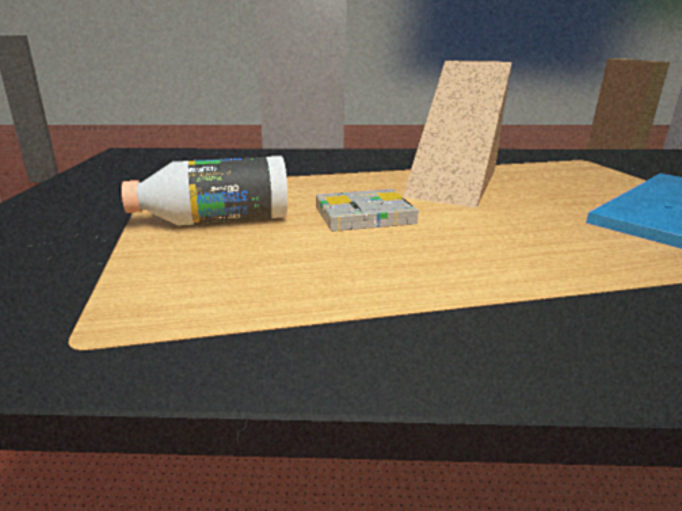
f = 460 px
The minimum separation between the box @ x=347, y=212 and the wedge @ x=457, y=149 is 2 centimetres.
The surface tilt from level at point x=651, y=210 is 0°.
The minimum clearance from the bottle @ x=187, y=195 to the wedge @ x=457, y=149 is 14 centimetres.
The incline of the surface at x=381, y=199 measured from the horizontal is 0°.
